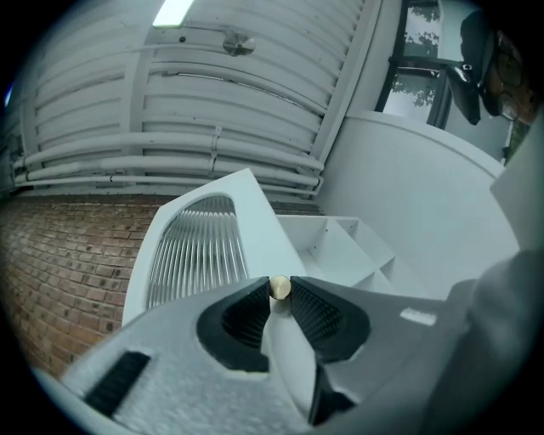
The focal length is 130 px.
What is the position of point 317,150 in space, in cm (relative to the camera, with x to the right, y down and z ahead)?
(49.4, -75.4, 133.9)

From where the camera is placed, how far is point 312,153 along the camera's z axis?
1410mm

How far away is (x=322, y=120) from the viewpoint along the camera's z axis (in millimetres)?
1232

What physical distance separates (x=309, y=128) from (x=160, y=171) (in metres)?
1.498

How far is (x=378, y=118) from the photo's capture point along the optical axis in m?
0.768

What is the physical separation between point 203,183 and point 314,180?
992 mm

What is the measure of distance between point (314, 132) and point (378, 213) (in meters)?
1.115

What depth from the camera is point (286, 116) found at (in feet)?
3.647

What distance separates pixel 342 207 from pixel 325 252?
76.8 centimetres

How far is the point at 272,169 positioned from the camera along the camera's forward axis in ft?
3.315

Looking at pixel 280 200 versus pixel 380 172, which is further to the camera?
pixel 280 200

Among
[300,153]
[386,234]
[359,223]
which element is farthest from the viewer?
[300,153]

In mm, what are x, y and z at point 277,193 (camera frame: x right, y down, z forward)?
(32, -236, 1290)

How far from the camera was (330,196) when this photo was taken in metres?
1.349

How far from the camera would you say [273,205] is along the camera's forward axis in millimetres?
1181

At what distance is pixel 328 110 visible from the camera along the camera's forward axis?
1.131m

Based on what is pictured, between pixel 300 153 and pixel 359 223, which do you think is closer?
pixel 359 223
